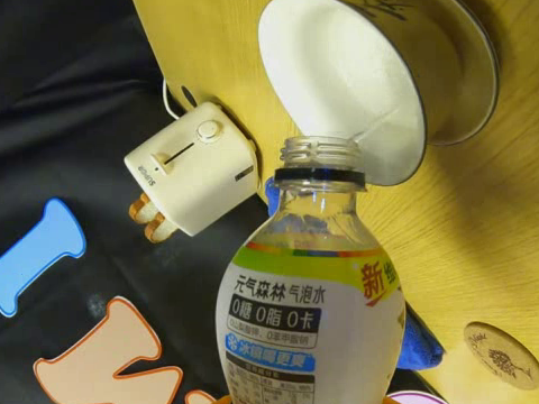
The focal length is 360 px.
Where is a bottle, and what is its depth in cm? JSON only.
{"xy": [312, 296], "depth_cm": 8.4}
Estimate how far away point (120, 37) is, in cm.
66.3
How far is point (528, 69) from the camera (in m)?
0.098
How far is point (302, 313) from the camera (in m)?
0.084
